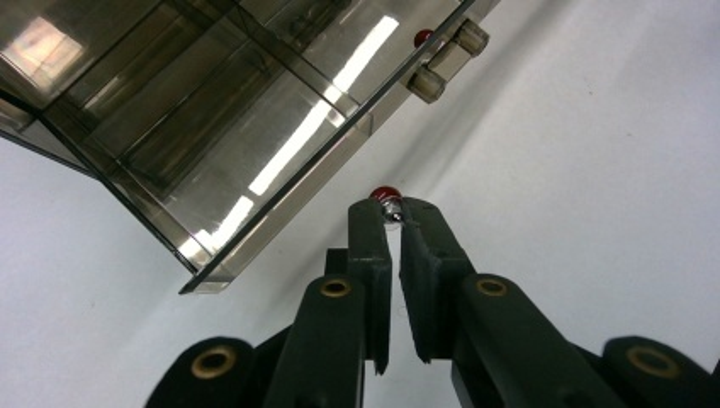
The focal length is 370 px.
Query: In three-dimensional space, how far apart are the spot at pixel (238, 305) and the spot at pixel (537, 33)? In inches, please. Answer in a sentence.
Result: That's roughly 7.7 inches.
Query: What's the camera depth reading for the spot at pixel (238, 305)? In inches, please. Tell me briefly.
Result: 6.2 inches, roughly.
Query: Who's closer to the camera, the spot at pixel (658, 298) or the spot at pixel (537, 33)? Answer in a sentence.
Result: I'd say the spot at pixel (658, 298).
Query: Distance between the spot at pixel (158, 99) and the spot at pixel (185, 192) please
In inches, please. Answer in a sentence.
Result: It comes to 2.0 inches.
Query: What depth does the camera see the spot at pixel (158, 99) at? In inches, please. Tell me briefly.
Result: Roughly 5.4 inches.
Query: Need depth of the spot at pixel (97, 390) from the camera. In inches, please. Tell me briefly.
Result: 6.0 inches or so.
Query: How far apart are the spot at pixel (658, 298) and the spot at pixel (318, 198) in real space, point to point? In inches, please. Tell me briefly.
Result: About 5.9 inches.
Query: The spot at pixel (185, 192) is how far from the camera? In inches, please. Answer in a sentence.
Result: The depth is 6.8 inches.
